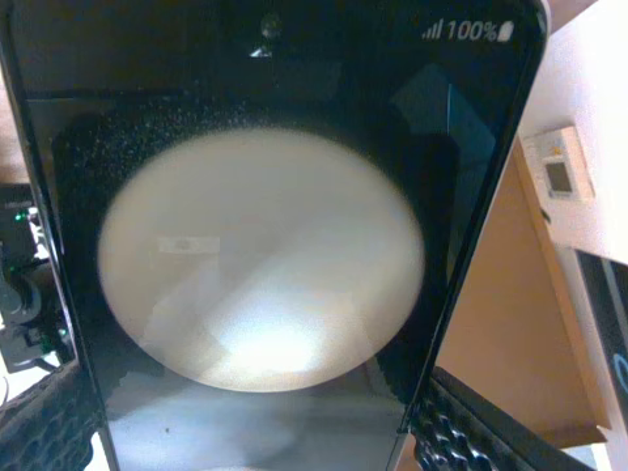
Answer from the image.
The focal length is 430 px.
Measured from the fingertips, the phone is 0.07 m away.
